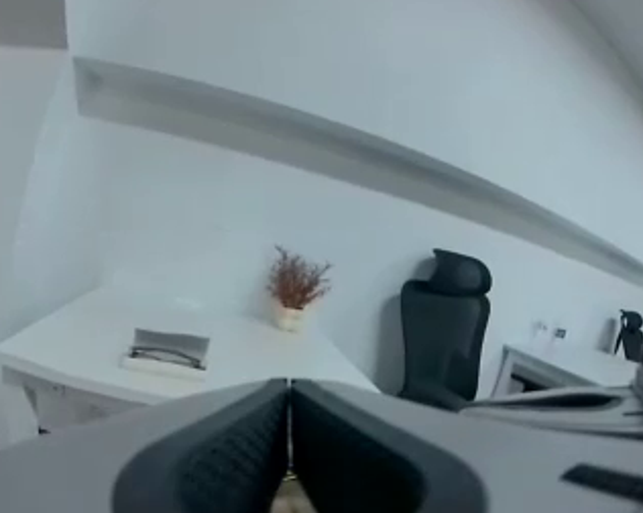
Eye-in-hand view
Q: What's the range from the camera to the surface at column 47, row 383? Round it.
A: 16 in
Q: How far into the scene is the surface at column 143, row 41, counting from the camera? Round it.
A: 29 in
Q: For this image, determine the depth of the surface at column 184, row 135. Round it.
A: 37 in
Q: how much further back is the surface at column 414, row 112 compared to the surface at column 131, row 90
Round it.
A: 8 in
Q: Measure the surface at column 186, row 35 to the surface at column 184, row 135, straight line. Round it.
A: 13 in
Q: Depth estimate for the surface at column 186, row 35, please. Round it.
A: 30 in
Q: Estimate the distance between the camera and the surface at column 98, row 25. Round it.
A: 26 in
